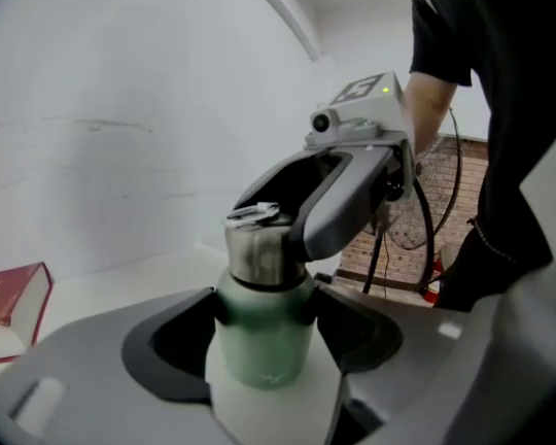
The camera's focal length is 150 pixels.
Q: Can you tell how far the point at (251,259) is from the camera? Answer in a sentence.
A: The point at (251,259) appears at a camera distance of 3.7 inches.
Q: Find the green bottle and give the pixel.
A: (262,337)
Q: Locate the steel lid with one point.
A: (256,248)
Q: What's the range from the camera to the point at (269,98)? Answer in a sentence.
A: The photo places the point at (269,98) at a depth of 20.5 inches.
